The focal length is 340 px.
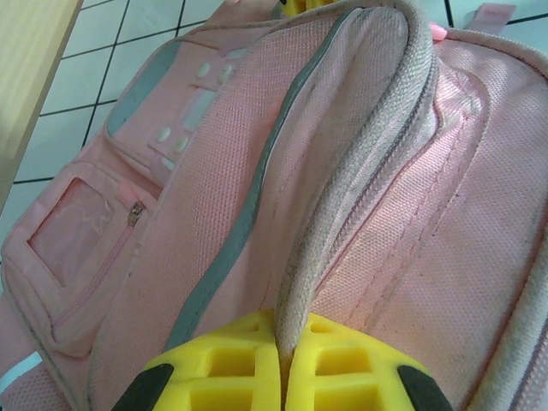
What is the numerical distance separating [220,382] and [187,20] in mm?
464

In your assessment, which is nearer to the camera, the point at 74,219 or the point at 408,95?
the point at 408,95

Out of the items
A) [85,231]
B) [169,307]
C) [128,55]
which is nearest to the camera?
[169,307]

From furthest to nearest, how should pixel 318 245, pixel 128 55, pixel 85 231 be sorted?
pixel 128 55 → pixel 85 231 → pixel 318 245

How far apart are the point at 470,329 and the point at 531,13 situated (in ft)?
1.003

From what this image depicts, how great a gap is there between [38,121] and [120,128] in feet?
0.784

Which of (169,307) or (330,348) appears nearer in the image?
(330,348)

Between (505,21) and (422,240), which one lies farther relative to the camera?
(505,21)

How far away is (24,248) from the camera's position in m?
0.295

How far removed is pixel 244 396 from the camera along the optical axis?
62 mm

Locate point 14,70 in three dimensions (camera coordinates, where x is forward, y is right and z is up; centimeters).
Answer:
(44.5, -34.3, 18.2)

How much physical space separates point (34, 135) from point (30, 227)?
201mm

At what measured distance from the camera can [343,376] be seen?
0.063m

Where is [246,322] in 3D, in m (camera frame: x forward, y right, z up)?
(0.086, -0.007, -0.029)

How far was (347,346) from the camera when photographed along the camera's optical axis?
0.073 m

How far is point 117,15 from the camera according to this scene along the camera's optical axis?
1.588 ft

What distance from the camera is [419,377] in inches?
2.46

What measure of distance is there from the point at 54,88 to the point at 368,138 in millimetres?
518

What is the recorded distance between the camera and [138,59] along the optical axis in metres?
0.429

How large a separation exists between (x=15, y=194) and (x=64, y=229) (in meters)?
0.179

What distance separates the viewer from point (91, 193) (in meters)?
0.282

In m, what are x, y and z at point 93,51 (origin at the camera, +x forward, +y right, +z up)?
(0.468, -0.250, 0.217)

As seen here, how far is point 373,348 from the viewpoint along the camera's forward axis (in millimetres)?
72
